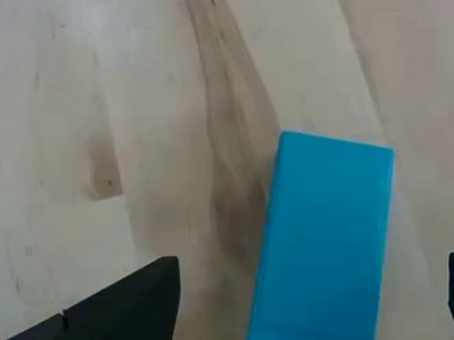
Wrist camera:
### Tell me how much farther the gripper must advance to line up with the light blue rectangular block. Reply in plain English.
Estimated 2.2 cm.

